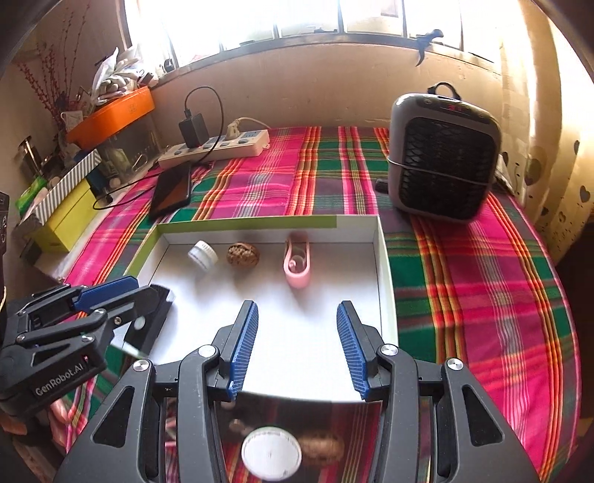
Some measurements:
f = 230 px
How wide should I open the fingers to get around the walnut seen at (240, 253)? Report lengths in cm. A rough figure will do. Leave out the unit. 3
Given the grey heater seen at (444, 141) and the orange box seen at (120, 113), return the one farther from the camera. orange box
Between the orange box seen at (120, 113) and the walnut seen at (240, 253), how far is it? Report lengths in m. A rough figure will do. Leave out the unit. 0.50
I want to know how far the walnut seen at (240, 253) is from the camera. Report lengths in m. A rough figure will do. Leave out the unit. 0.20
